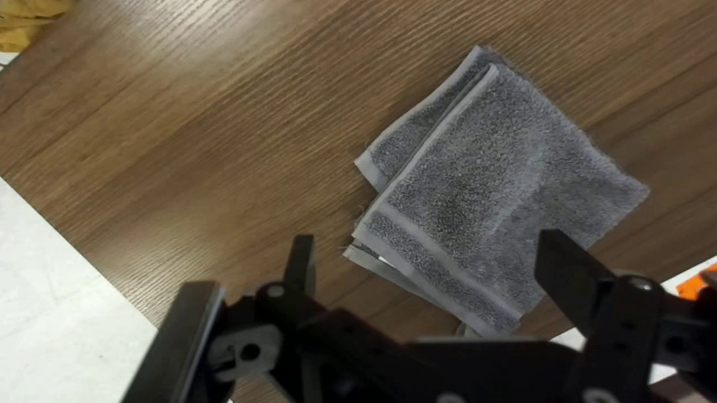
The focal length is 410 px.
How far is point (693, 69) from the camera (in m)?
0.294
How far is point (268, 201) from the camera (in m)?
0.336
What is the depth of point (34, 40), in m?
0.292
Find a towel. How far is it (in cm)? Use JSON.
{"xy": [481, 179], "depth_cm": 30.2}
